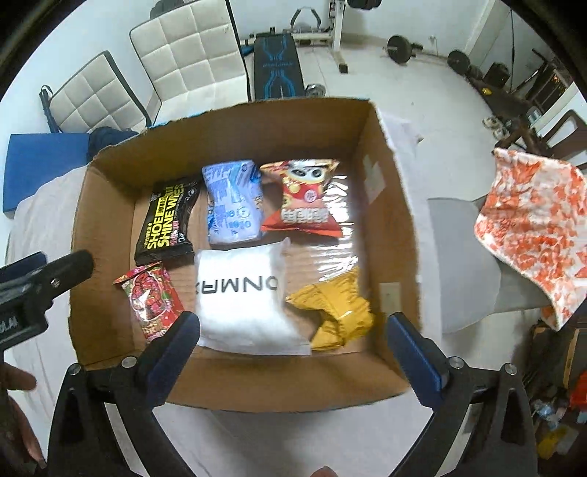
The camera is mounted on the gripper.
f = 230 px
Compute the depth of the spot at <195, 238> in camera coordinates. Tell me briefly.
Depth: 26.7 centimetres.
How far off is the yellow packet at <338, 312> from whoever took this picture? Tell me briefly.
The yellow packet at <338, 312> sits about 18.7 centimetres away.
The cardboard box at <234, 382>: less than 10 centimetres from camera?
No
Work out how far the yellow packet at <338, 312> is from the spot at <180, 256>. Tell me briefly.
Estimated: 20.0 centimetres.
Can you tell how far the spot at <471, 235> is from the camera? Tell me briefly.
The camera is 55.2 centimetres from the spot at <471, 235>.
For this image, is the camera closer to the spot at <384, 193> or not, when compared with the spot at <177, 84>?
Yes
